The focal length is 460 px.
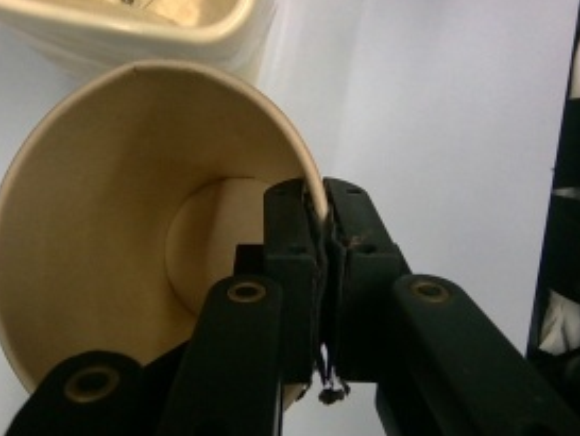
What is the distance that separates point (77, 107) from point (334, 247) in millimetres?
66

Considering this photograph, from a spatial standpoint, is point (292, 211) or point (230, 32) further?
point (230, 32)

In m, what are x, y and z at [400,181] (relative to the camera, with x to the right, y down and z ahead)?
(0.086, -0.029, 0.368)

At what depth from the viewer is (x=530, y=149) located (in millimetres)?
371

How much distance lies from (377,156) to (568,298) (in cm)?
20.1

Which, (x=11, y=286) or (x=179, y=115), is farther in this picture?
(x=179, y=115)

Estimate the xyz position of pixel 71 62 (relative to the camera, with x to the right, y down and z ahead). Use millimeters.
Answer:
(-137, -97, 277)

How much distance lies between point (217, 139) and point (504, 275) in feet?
0.96

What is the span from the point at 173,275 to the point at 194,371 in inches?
5.75

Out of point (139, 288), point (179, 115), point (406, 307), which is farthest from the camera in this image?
point (139, 288)

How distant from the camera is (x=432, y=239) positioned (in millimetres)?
367

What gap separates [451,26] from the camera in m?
0.37

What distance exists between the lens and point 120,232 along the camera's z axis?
0.550 feet

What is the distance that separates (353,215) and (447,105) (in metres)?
0.31

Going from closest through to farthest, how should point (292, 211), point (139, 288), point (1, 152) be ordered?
point (292, 211), point (139, 288), point (1, 152)

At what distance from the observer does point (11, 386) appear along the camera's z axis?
14.03 inches

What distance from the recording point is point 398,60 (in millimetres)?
371

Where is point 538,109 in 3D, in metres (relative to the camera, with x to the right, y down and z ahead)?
(0.197, -0.086, 0.372)

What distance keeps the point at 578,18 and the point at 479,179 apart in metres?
0.18

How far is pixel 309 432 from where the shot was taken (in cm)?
36.0

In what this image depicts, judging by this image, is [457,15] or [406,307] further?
[457,15]

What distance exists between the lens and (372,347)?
83 millimetres

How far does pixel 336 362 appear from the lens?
82mm
